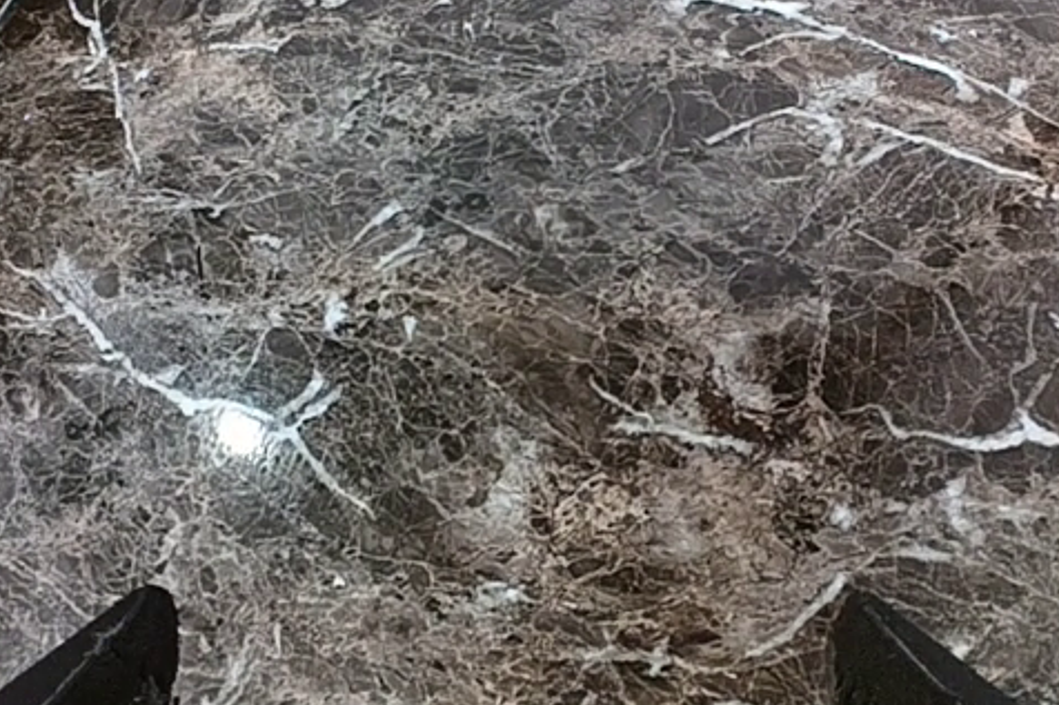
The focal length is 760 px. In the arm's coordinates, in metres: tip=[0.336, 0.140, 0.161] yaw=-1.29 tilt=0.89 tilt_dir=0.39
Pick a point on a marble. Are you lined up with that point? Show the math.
Marble: pixel (501, 252)
Spot straight below the gripper: (569, 612)
Error right in the image ≈ -0.022 m
Error up in the image ≈ 0.130 m
Image right, in the arm's axes = (cos(yaw), sin(yaw)) = (cos(-1.29), sin(-1.29)) = (0.277, -0.961)
Image up, in the arm's axes = (-sin(yaw), cos(yaw)) = (0.961, 0.277)
Move = error right × image right + error up × image up = -0.022 × (0.277, -0.961) + 0.130 × (0.961, 0.277) = (0.119, 0.057) m
Goal = tip + move = (0.336, 0.140) + (0.119, 0.057) = (0.455, 0.197) m
Length of the move = √(0.119² + 0.057²) = 0.132 m
Lined up (within 0.02 m)? 0.132 ≥ 0.02, so no
